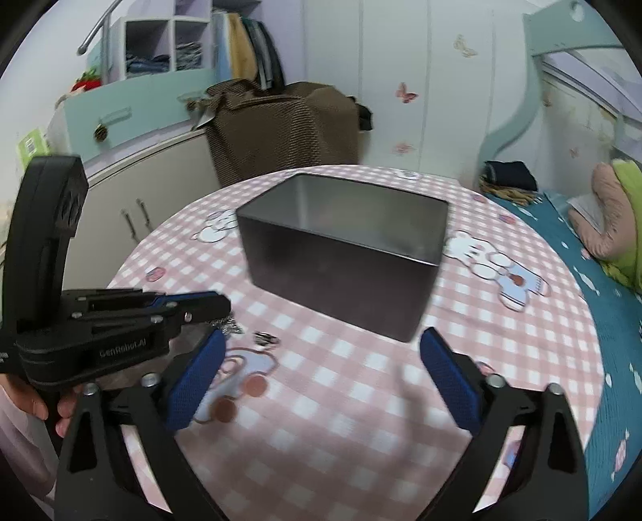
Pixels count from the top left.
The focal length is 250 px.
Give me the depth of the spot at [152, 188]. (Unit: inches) About 27 in
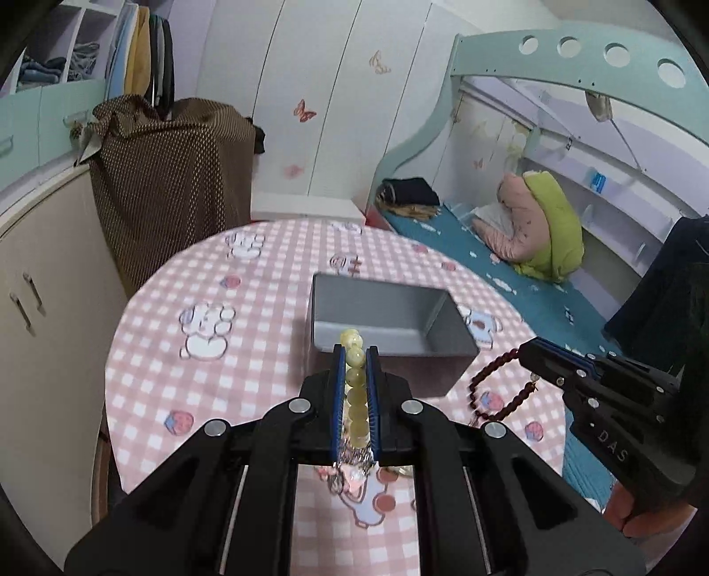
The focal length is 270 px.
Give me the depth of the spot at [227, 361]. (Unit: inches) About 9 in
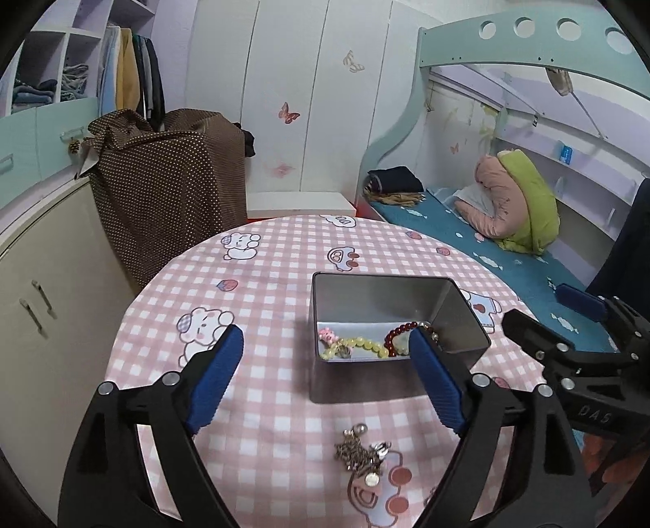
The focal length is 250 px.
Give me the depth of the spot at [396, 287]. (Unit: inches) About 9 in
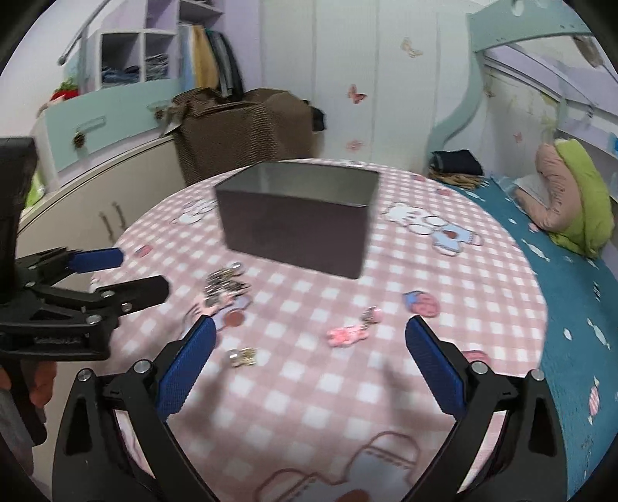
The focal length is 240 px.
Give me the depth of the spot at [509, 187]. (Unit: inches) About 44 in
